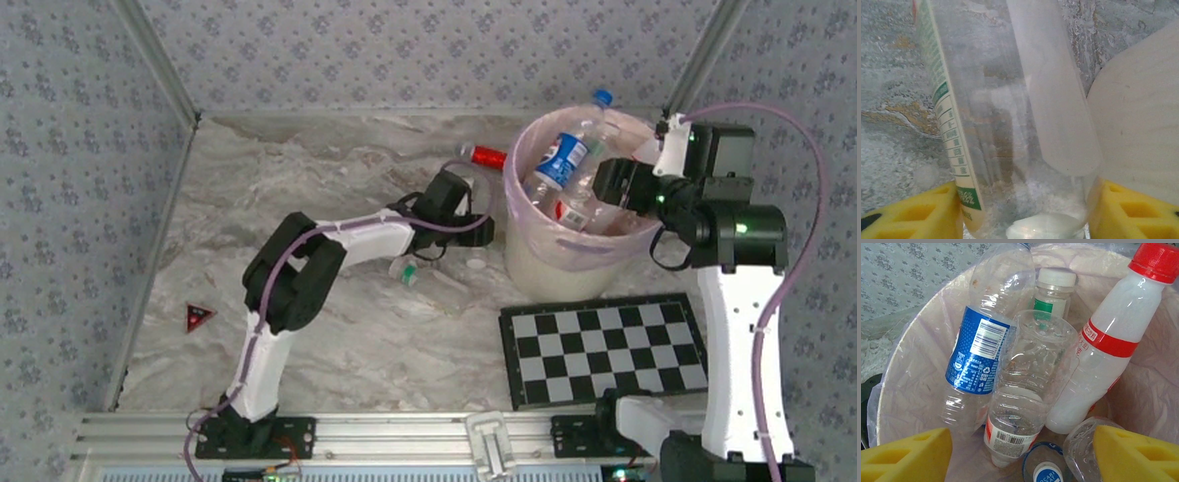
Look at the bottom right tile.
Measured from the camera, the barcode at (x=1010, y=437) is 19.5 cm away.
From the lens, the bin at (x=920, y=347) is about 21.9 cm away.
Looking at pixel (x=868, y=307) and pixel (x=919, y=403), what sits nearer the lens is pixel (x=919, y=403).
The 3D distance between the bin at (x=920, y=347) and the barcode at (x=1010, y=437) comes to 14.0 cm.
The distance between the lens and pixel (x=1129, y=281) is 13.0 cm.
